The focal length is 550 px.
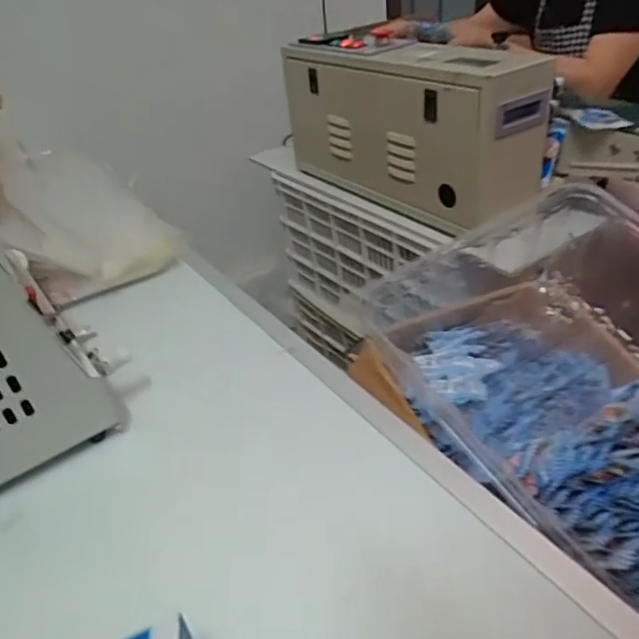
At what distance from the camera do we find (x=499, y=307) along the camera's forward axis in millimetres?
704

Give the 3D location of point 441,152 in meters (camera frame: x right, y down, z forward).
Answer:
(0.192, -0.263, 0.867)

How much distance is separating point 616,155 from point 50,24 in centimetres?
106.2

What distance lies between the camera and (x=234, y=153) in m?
1.413

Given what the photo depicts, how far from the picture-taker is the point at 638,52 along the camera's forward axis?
114.6 centimetres

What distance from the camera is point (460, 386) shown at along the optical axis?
2.108 feet

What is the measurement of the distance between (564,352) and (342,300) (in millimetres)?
644

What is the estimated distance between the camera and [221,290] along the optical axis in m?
0.744

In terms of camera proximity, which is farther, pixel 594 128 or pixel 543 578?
pixel 594 128

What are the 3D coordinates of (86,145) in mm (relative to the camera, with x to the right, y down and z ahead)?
(-592, -442, 1398)

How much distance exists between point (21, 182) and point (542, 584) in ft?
3.813

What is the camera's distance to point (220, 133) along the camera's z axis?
4.418 ft

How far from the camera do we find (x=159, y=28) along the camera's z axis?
0.994m

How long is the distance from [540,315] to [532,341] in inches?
1.46

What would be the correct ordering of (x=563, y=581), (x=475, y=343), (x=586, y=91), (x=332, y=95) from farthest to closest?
(x=586, y=91) > (x=332, y=95) > (x=475, y=343) > (x=563, y=581)

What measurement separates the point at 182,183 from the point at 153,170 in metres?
0.093

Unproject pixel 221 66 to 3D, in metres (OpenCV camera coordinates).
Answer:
(-0.191, -0.496, 1.079)

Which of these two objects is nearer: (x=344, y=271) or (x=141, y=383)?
(x=141, y=383)

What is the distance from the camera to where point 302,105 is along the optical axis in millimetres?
1147

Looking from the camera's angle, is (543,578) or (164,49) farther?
(164,49)

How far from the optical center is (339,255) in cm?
120.0

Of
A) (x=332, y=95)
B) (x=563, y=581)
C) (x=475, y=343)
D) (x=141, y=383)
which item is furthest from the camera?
(x=332, y=95)

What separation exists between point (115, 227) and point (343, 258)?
536 mm
